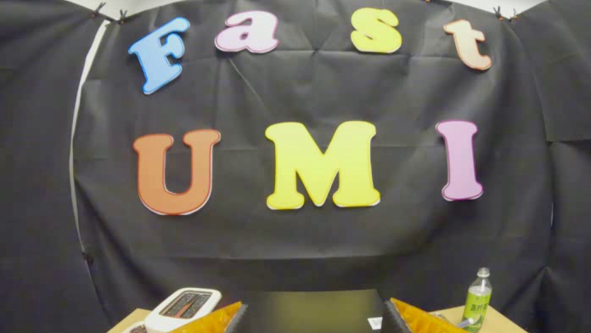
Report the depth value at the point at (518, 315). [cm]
About 66.1 centimetres.
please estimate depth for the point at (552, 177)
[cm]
About 73.6 centimetres.
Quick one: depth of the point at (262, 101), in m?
About 0.897 metres.
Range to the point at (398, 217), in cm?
About 77.9 centimetres.
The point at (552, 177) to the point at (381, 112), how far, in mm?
About 751 millimetres.
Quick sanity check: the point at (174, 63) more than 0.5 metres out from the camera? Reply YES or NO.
YES.
